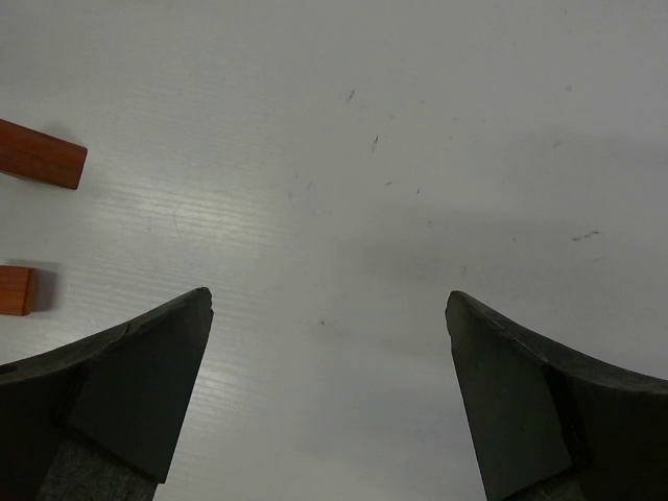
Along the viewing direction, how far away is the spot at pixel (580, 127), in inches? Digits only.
10.7
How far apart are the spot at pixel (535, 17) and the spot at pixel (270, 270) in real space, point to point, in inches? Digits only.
9.8
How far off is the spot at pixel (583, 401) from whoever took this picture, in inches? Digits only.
2.5
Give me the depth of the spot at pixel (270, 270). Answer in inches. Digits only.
10.4
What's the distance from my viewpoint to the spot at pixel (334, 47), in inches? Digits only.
10.9
